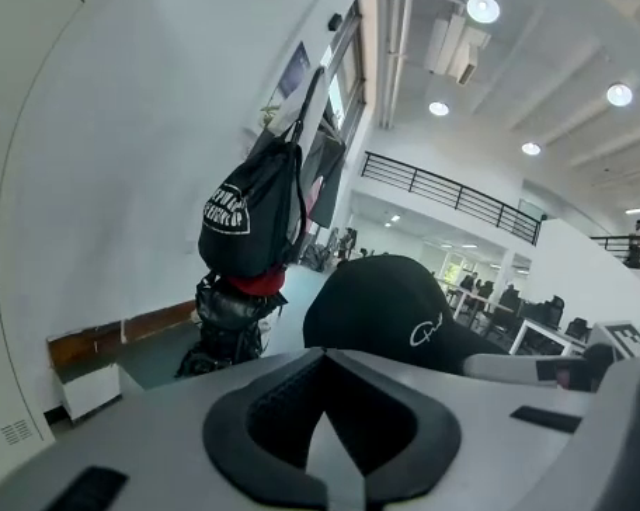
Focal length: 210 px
[request] distance the spot at pixel (281, 69) and the spot at pixel (209, 244)
A) 142.4 centimeters
B) 91.1 centimeters
[reply] A) 142.4 centimeters
[request] Tell me the distance from the viewpoint to the spot at pixel (209, 244).
A) 105.0 centimeters
B) 55.9 centimeters
C) 15.9 centimeters
D) 29.8 centimeters
[reply] B) 55.9 centimeters
[request] When you look at this photo, can you tell me which of the two, the spot at pixel (476, 188) or the spot at pixel (281, 69), is positioned farther away from the camera that took it?
A) the spot at pixel (476, 188)
B) the spot at pixel (281, 69)
[reply] A) the spot at pixel (476, 188)
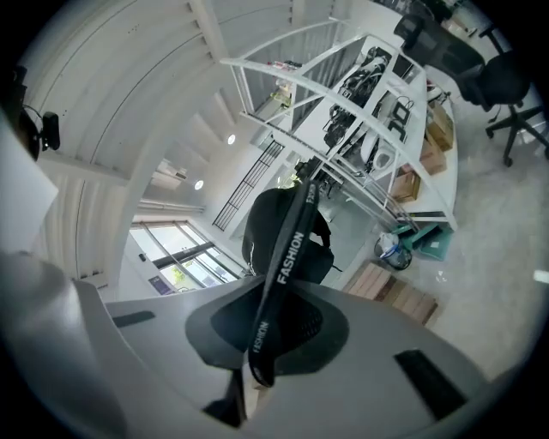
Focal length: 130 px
[request] distance the spot at pixel (208, 226) and the spot at pixel (292, 116)
A) 690.9 centimeters
B) 1453.6 centimeters
[reply] A) 690.9 centimeters
[request] Tell me the distance from the viewpoint to the spot at pixel (292, 116).
A) 83.3 centimeters
B) 150.3 centimeters
[reply] A) 83.3 centimeters
[request] When you look at this photo, can you tell me which of the two, the spot at pixel (260, 184) or the spot at pixel (338, 278), is positioned farther away from the camera that took it?
A) the spot at pixel (338, 278)
B) the spot at pixel (260, 184)
[reply] B) the spot at pixel (260, 184)
